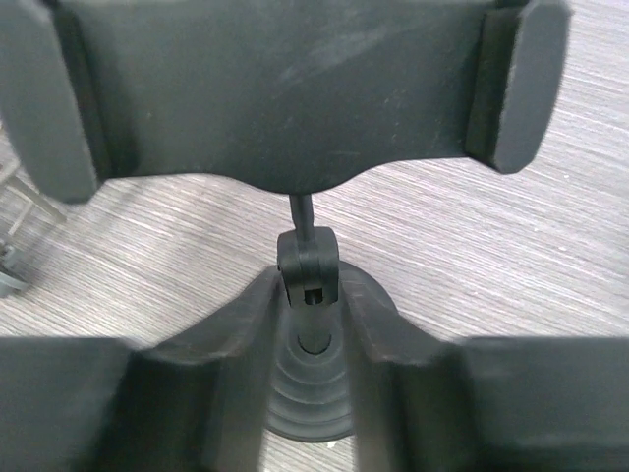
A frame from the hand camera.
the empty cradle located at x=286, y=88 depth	0.063 meters
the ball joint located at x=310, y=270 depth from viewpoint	0.118 meters
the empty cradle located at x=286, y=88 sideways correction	left by 0.002 meters
